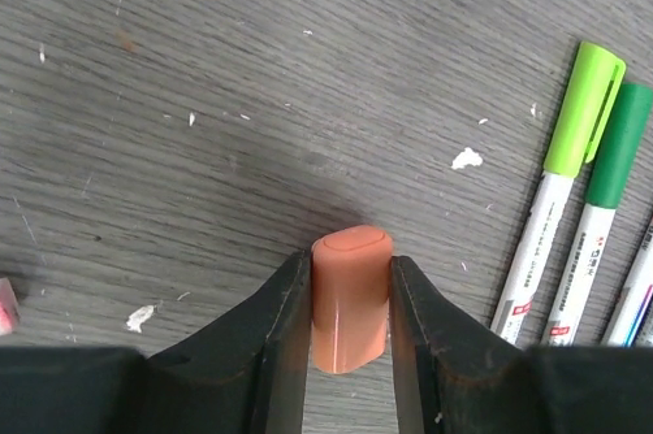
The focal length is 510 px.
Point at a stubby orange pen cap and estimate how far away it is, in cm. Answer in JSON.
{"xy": [353, 257], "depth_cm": 13.2}
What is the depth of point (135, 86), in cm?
12.2
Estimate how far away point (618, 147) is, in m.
0.17
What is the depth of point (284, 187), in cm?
14.3
